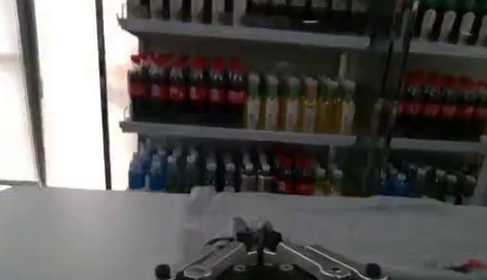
(1) Range to the shirt at (411,238)?
a) 0.4m
b) 0.2m
Solution: a) 0.4m
(2) Range to pixel (194,52)?
a) 1.5m
b) 3.2m
Solution: a) 1.5m
(3) Range to pixel (460,12)?
a) 1.2m
b) 2.4m
c) 4.6m
Solution: a) 1.2m
(4) Range to pixel (27,215)?
a) 0.4m
b) 0.2m
Solution: a) 0.4m
(5) Range to pixel (408,95)?
a) 0.9m
b) 1.2m
Solution: b) 1.2m
(6) Range to pixel (276,28)?
a) 4.6m
b) 1.8m
c) 1.2m
d) 2.9m
Solution: c) 1.2m
(7) From the camera, how far is pixel (402,110)?
a) 0.9m
b) 1.2m
c) 0.6m
d) 0.4m
Solution: b) 1.2m
(8) How far off is pixel (428,138) from whoever took this picture?
a) 0.5m
b) 0.8m
c) 1.3m
Solution: c) 1.3m
